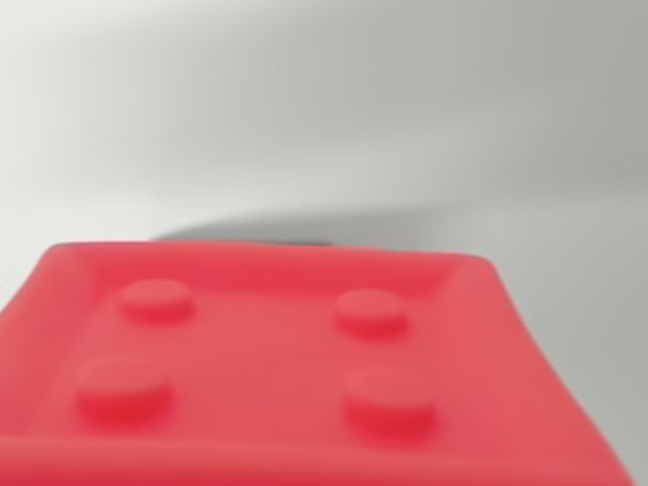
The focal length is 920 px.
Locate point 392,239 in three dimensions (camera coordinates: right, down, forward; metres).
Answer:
(0.019, -0.001, 0.263)

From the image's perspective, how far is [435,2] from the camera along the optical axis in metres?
0.247

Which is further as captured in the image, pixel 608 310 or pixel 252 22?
pixel 608 310

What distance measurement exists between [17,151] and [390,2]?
0.109m

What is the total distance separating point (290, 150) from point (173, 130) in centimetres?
3.3

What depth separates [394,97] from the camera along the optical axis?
25.3 cm

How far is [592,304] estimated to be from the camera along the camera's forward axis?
0.889 ft

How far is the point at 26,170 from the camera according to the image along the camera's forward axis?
0.833ft

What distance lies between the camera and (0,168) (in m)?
0.253

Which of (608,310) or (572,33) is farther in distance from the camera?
(608,310)

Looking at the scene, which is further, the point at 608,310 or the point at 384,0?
the point at 608,310

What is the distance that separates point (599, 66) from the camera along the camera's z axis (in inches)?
9.97

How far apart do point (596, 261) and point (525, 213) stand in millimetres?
25

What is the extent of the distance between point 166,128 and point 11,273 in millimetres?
62

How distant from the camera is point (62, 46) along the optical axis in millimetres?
245

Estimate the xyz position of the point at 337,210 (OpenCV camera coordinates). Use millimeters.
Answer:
(4, -9, 261)

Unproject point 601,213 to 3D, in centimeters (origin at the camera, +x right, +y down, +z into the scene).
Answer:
(7.8, -0.8, 26.4)

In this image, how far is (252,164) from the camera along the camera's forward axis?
25.6 cm

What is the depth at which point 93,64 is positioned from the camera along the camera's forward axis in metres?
0.247

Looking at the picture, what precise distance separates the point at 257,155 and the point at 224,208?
18 millimetres
